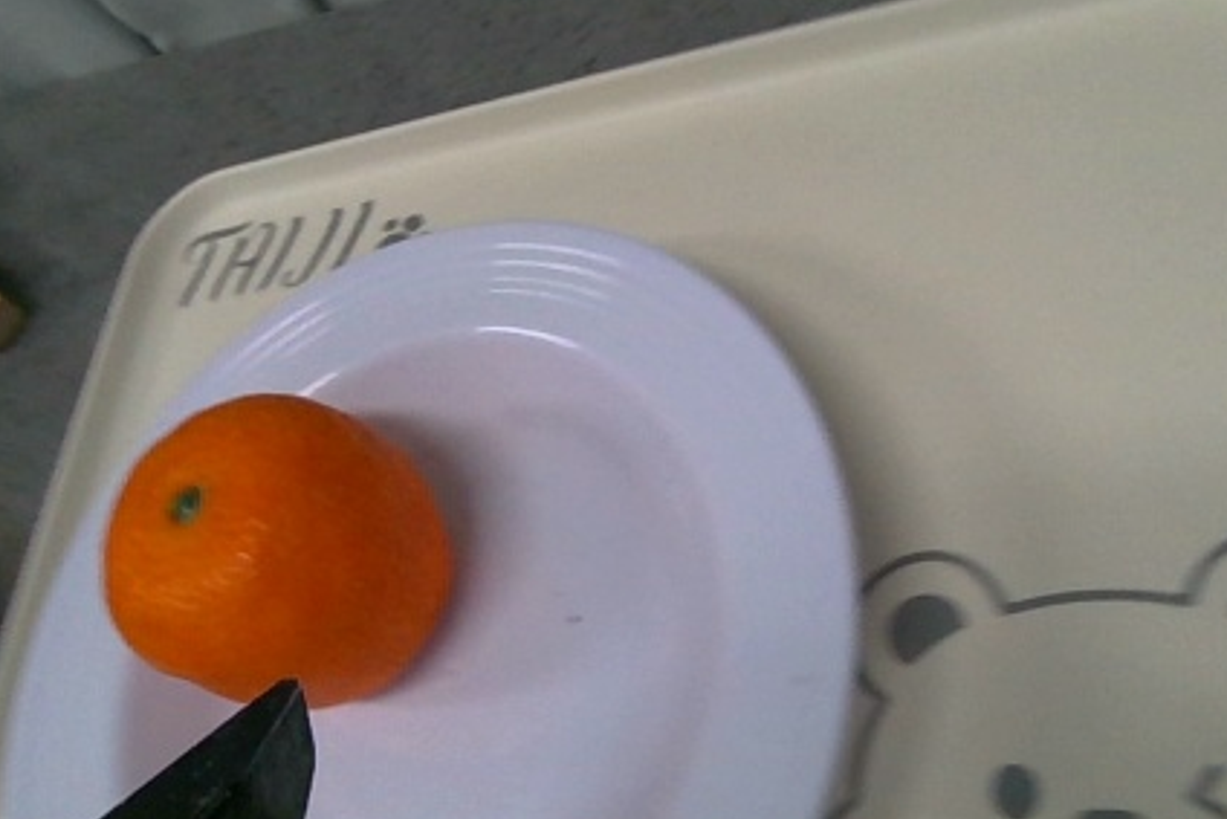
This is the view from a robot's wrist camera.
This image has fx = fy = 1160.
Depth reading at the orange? About 0.24 meters
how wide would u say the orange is About 0.08 meters
